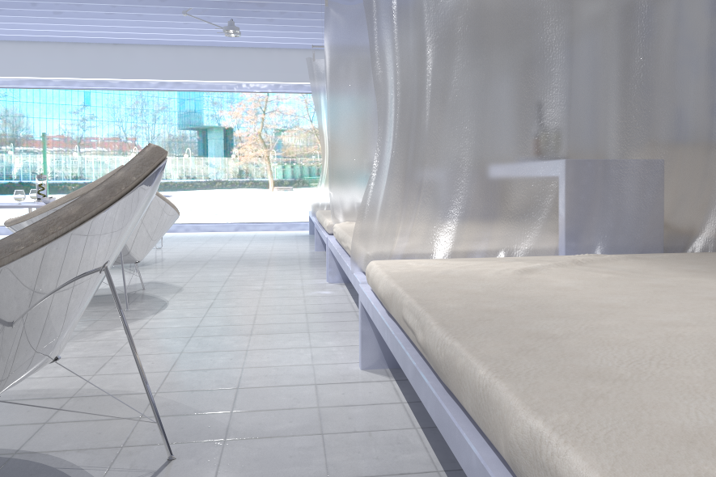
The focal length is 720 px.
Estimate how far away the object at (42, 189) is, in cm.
467.2
